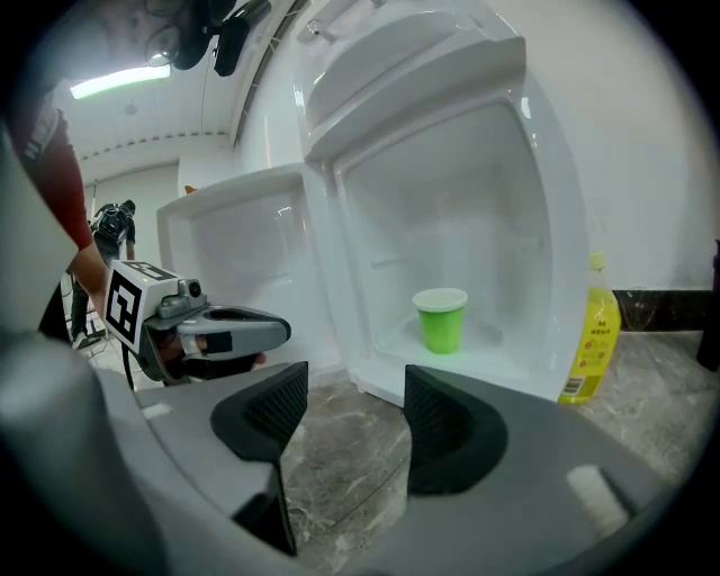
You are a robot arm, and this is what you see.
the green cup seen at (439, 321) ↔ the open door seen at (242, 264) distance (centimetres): 30
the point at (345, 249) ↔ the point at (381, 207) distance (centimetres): 10
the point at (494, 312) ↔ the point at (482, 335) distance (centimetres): 8
